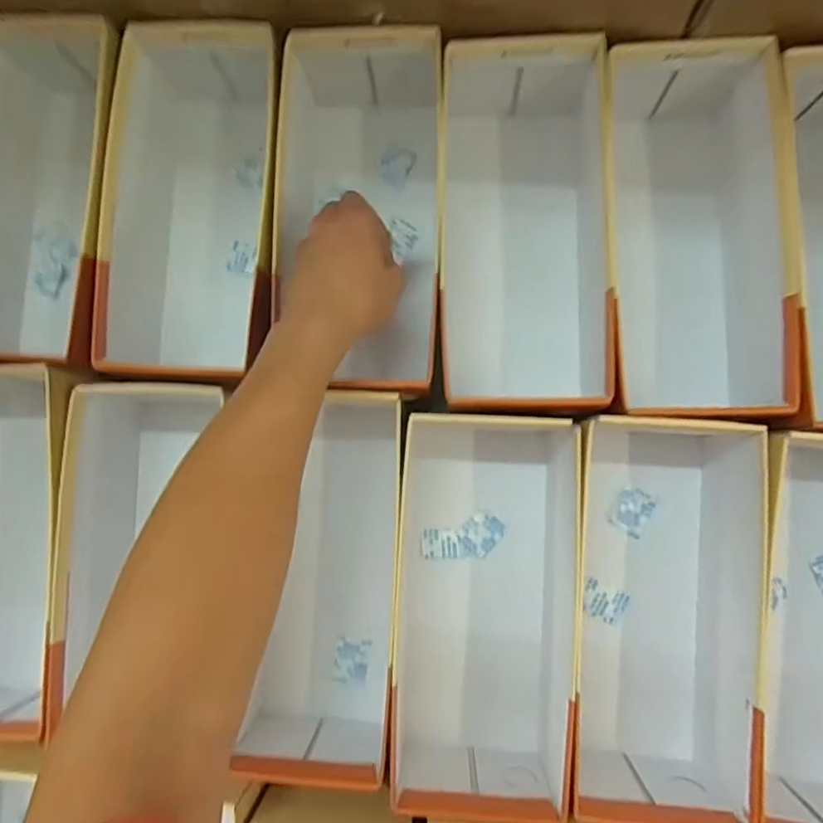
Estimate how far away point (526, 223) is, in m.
0.418
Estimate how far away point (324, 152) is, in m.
0.428
